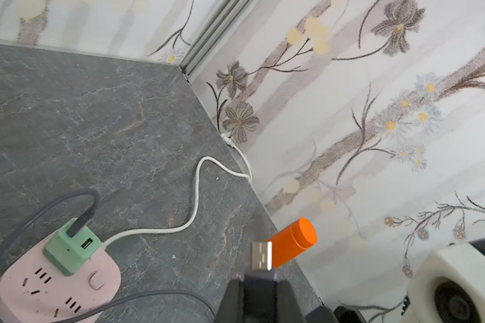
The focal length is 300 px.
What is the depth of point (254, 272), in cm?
9.1
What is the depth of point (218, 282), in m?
0.501
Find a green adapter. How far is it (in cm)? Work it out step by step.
Pixel: (69, 253)
Endpoints: (56, 232), (86, 260)
Apparent span = sqrt((86 - 56)^2 + (260 - 232)^2) = 41 px
Real span ≈ 4.0 cm
Distance from the camera = focal length * real span / apparent span = 300 * 4.0 / 41 = 29.3 cm
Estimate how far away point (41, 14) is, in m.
0.511
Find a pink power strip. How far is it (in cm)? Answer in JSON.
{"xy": [36, 296], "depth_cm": 29.7}
